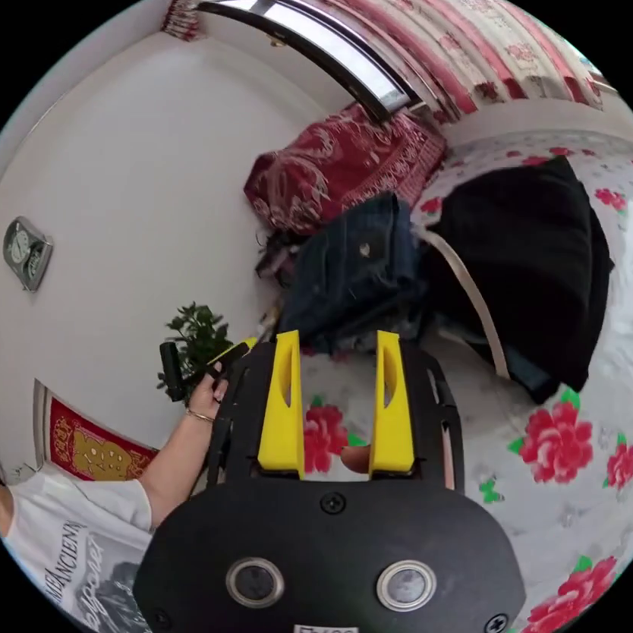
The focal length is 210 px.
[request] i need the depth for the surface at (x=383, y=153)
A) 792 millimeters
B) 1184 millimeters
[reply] A
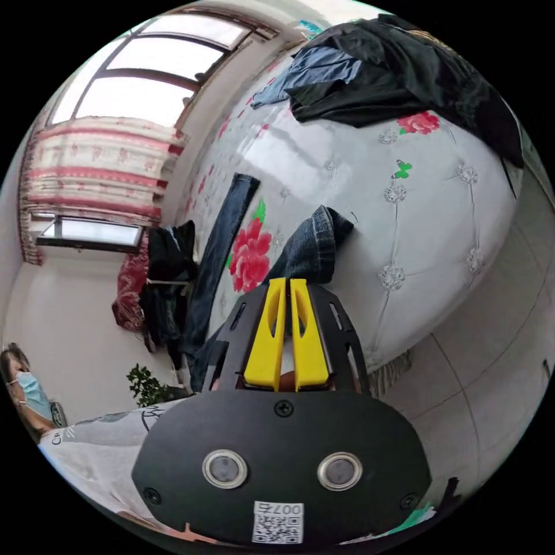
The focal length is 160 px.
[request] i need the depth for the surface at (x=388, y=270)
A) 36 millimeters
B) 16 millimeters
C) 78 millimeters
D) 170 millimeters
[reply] D
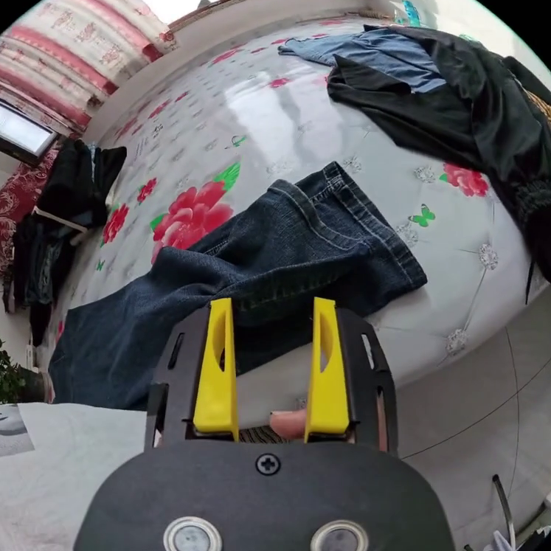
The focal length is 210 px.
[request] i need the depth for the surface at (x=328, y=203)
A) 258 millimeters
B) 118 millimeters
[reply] A
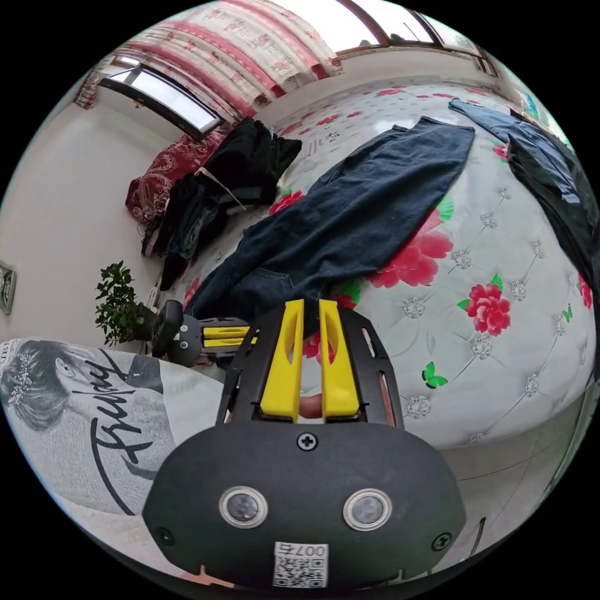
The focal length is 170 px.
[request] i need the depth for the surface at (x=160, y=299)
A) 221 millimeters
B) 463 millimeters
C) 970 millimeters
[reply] C
